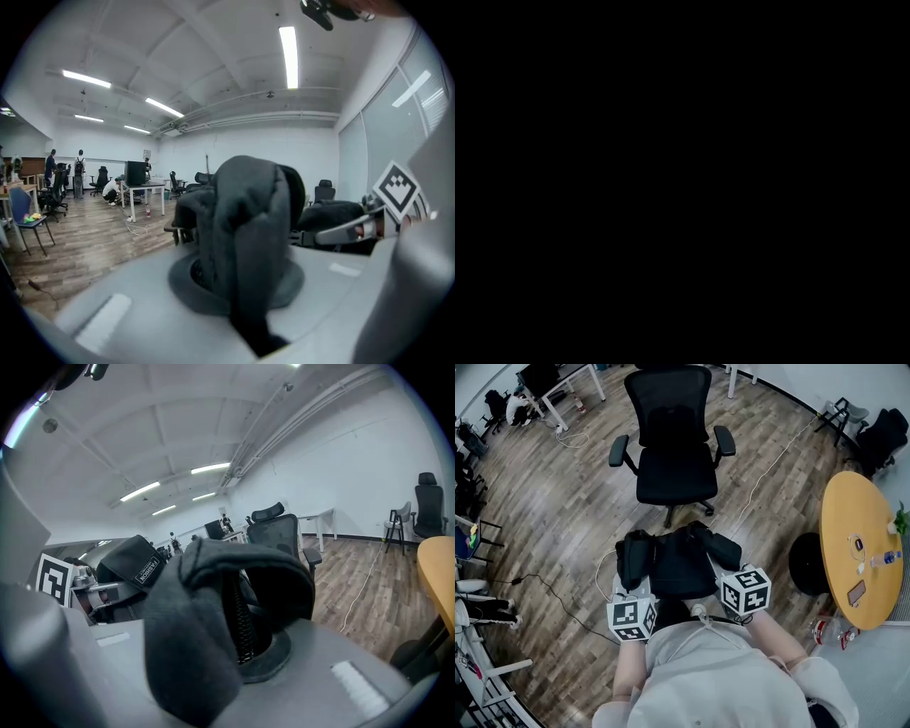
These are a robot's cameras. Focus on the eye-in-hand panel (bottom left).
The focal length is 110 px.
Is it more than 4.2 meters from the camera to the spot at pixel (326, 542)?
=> no
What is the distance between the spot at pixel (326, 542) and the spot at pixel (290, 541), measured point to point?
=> 1.99 meters
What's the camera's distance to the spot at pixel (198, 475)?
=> 4.12 meters
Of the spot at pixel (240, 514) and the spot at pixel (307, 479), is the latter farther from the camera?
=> no
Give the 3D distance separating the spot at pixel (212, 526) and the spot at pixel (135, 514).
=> 5.00 meters
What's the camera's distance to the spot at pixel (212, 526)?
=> 2.62 meters
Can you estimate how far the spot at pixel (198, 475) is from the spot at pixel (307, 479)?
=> 4.07 meters
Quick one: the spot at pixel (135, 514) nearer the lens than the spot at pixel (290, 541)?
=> no
